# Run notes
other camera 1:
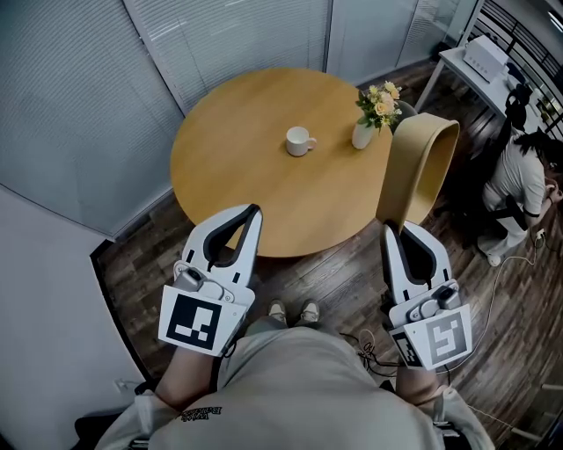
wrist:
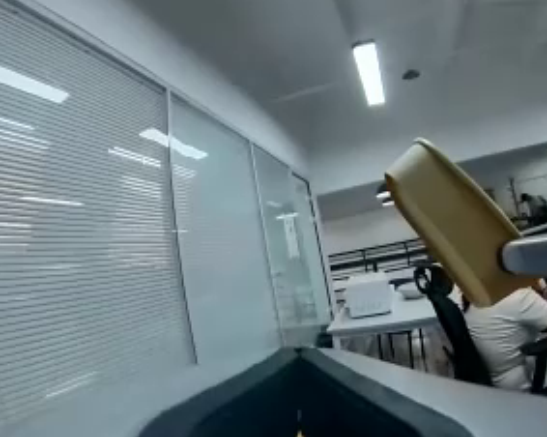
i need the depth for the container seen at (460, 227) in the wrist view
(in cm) 19.9 cm
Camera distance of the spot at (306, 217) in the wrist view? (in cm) 380.0 cm
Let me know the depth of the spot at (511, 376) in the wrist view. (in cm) 94.5 cm
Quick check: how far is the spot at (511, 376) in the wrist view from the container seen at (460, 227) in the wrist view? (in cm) 132.8 cm
